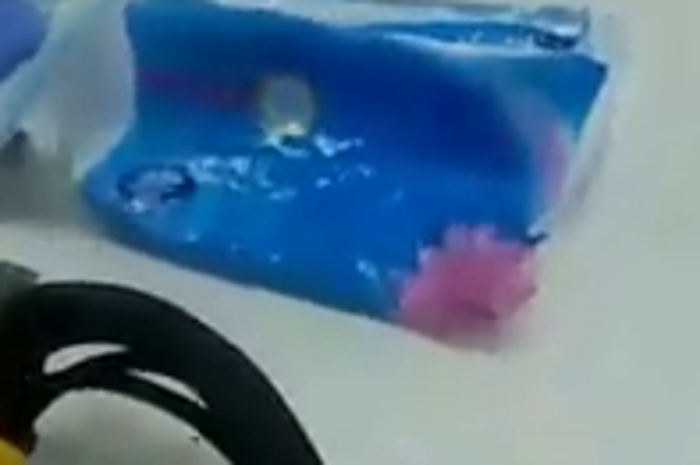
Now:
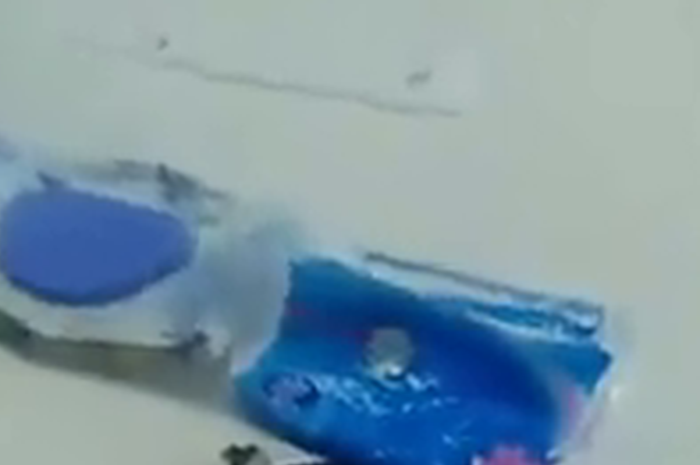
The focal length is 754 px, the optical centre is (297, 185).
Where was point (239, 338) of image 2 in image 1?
[80, 129]
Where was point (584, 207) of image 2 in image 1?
out of view
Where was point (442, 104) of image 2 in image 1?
out of view
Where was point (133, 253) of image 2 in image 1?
out of view
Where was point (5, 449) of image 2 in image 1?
out of view
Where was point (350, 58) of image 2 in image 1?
out of view
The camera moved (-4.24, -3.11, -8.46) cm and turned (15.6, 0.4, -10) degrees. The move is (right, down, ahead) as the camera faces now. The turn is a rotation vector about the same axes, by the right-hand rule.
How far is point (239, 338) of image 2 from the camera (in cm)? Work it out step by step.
In image 1: (80, 129)
Lens distortion: too large to triangulate
Depth ≈ 29.4 cm
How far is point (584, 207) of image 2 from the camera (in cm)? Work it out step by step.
In image 1: out of view, so can't triangulate
Depth ≈ 37.5 cm
